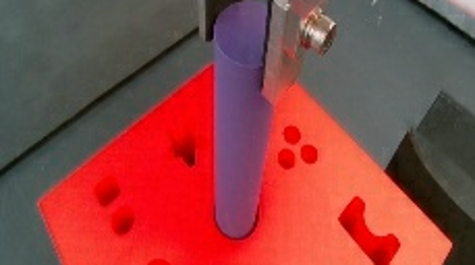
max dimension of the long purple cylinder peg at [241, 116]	14cm
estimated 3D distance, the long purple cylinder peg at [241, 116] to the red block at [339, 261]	14cm
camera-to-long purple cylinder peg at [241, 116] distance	16cm
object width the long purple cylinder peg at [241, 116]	3cm
